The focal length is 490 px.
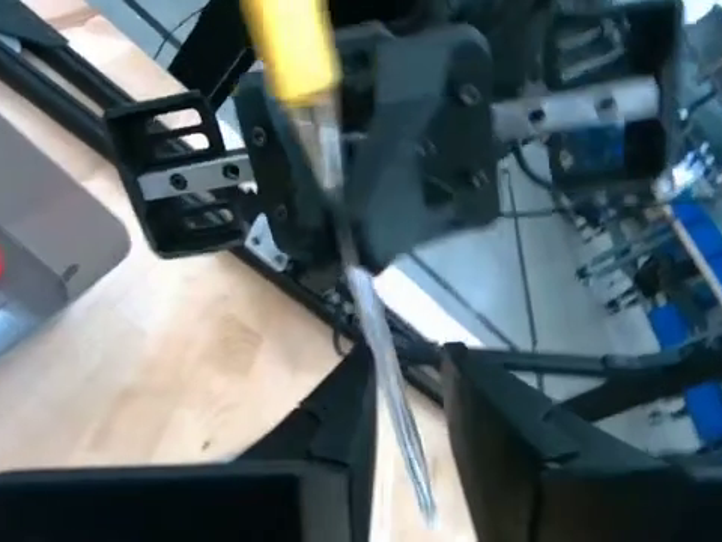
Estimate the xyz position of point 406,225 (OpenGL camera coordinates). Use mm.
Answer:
(14, 14, -149)

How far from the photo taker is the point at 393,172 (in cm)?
14.2

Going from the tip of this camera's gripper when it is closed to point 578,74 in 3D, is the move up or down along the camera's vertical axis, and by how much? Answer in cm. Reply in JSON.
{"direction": "up", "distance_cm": 8.2}

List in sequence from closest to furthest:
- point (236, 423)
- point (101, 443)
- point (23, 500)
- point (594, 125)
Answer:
point (23, 500)
point (594, 125)
point (101, 443)
point (236, 423)

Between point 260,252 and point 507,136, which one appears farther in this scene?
point 260,252

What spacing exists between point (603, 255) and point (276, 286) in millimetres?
4608

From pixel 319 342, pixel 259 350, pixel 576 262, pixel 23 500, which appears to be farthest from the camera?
pixel 576 262

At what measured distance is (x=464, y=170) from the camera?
0.158 meters

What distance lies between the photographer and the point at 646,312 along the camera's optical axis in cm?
386.7

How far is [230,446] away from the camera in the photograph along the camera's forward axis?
1.283 ft

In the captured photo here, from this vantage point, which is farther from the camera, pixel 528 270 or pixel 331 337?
pixel 528 270

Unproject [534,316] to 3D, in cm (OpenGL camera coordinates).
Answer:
(119.4, -31.5, -333.5)

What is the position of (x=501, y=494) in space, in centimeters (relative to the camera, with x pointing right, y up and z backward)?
(2.1, -3.3, -7.2)

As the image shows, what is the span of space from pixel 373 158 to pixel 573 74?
72mm

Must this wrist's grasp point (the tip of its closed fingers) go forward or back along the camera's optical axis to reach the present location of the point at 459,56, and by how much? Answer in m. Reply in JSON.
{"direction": "forward", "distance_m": 0.034}

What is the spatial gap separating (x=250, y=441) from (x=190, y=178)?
0.933 feet

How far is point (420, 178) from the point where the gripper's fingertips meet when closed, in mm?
64

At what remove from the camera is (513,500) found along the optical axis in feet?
0.221

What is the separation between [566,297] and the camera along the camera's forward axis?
4.014m

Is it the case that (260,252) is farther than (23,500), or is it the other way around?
(260,252)

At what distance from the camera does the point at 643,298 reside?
3.925 meters

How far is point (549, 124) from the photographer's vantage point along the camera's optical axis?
0.516ft

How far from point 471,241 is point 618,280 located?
71.69 inches

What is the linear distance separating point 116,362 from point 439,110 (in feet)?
1.045

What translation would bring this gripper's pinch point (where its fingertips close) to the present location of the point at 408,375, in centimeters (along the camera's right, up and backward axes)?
(4.6, -10.6, -47.7)

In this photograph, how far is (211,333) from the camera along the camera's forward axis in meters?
0.435

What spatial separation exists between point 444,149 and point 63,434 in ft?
1.006
